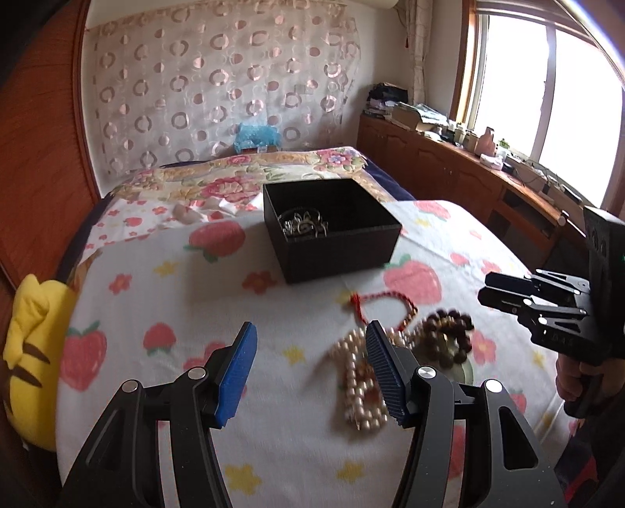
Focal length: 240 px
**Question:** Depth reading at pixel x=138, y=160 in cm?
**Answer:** ~148.1 cm

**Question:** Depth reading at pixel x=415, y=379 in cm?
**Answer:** ~7.2 cm

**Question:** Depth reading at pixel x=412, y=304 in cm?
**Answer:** ~23.5 cm

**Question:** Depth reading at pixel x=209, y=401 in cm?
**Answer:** ~6.6 cm

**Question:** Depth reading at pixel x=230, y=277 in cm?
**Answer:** ~24.6 cm

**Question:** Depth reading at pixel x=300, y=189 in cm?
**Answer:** ~30.8 cm

